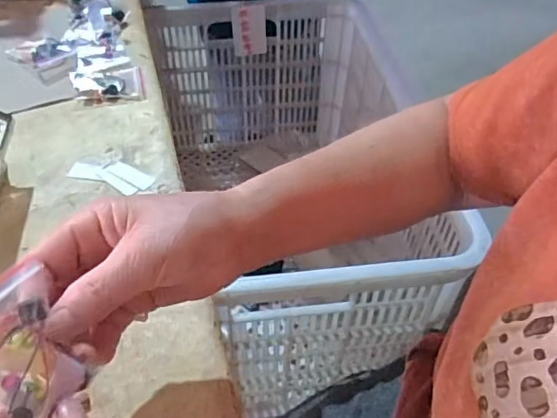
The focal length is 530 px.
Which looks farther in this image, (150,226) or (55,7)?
(55,7)

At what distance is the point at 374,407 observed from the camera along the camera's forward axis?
19.97 inches

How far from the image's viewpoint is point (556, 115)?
0.30 m

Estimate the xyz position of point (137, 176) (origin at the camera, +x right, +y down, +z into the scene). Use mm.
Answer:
(-128, -30, 471)

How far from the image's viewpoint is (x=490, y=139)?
0.35m

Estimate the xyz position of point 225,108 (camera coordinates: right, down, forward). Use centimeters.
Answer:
(-11.0, -20.7, 107.5)

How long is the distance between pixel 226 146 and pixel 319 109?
0.21 m

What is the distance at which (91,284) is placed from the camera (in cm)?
24.6

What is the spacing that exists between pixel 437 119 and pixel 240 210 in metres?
0.19

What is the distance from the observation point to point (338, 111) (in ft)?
3.59

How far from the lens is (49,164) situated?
480mm

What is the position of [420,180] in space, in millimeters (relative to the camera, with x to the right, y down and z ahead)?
(101, -20, 379)

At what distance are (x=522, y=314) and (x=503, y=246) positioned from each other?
50 millimetres

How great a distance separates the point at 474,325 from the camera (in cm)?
33.9

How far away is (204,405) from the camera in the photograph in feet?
1.08

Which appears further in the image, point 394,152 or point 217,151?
point 217,151

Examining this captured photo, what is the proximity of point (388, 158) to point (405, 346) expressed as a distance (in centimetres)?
35.3

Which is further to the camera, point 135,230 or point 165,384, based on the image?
point 165,384

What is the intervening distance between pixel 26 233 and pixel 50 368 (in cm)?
23.2

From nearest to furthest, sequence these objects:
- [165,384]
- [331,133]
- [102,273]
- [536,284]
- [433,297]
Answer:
[102,273]
[536,284]
[165,384]
[433,297]
[331,133]

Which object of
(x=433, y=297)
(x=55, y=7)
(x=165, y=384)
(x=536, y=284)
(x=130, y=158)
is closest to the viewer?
(x=536, y=284)

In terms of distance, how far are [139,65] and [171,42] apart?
1.258ft

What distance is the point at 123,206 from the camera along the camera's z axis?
272mm
